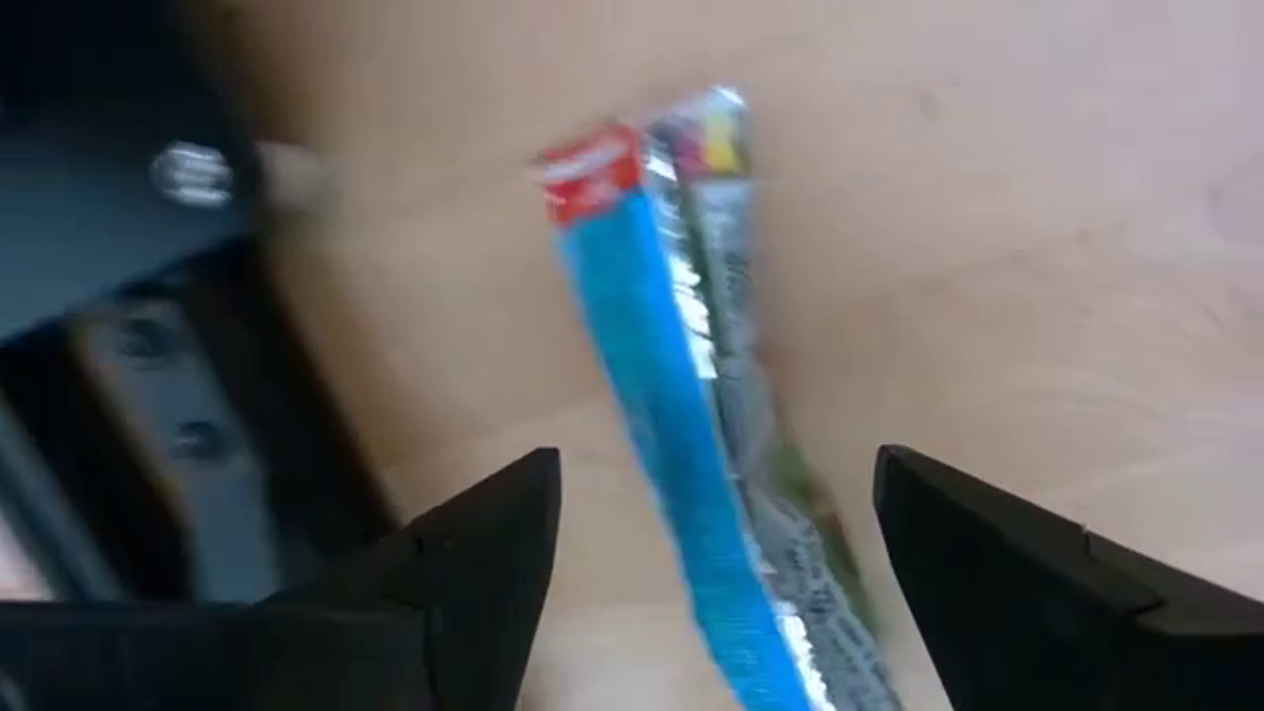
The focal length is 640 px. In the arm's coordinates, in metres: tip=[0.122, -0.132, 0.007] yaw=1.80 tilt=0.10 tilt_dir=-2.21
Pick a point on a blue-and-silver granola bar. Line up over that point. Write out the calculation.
Blue-and-silver granola bar: pixel (680, 376)
Spot straight below the gripper: (697, 473)
Gap right in the picture ≈ -0.003 m
Gap up in the picture ≈ 0.017 m
Picture right, in the arm's axes = (cos(yaw), sin(yaw)) = (cos(1.80), sin(1.80)) = (-0.227, 0.974)
Picture up, in the arm's axes = (-sin(yaw), cos(yaw)) = (-0.974, -0.227)
Move = gap right * picture right + gap up * picture up = -0.003 * (-0.227, 0.974) + 0.017 * (-0.974, -0.227) = (-0.016, -0.007) m
Goal = tip + move = (0.122, -0.132) + (-0.016, -0.007) = (0.106, -0.139) m
Distance to move = sqrt((-0.016)^2 + (-0.007)^2) = 0.017 m
Lined up already (within 0.02 m)? 0.017 < 0.02, so yes
